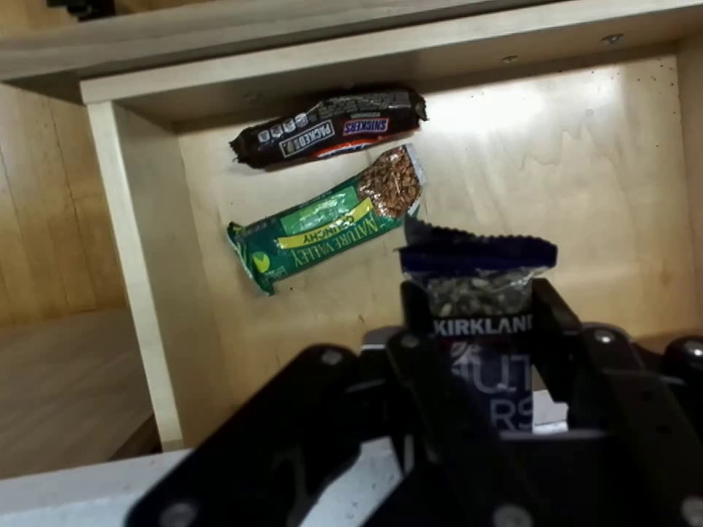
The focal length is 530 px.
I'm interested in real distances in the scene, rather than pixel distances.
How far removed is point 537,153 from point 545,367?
0.824ft

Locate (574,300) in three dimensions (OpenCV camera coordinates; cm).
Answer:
(15.9, 2.6, 37.4)

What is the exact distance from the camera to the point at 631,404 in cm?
9.0

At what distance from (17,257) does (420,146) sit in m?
1.04

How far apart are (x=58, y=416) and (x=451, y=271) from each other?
1.253ft

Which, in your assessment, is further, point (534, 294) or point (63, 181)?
point (63, 181)

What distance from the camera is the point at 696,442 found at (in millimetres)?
80

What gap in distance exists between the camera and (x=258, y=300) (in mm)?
384

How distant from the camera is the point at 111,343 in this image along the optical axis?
0.71 meters

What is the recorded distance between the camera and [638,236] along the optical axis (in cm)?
36.5

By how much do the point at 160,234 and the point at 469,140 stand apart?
0.21 meters

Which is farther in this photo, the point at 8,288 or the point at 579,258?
the point at 8,288

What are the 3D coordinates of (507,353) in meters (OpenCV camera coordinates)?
(0.045, 0.026, 0.152)

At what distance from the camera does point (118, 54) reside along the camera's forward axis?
259 mm

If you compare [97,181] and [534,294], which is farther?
[97,181]

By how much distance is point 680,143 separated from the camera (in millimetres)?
356

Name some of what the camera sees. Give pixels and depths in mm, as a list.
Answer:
- open drawer (600, 197): 363 mm
- green Nature Valley bar (337, 223): 349 mm
- printed packet (479, 337): 151 mm

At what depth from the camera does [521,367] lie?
0.15 meters
